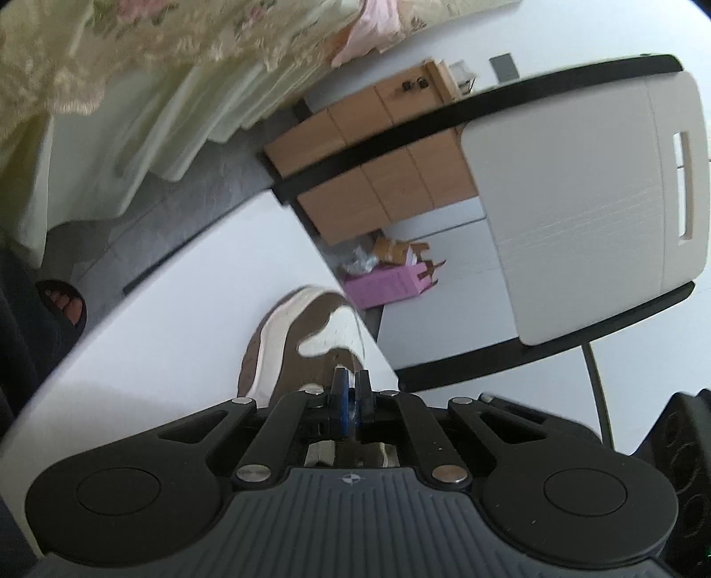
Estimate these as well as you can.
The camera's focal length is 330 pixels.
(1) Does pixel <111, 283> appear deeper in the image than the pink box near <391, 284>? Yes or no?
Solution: No.
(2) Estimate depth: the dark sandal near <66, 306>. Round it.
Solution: 38 cm.
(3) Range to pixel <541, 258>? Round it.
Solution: 33 cm.
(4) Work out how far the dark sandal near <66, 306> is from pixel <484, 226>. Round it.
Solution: 143 cm.
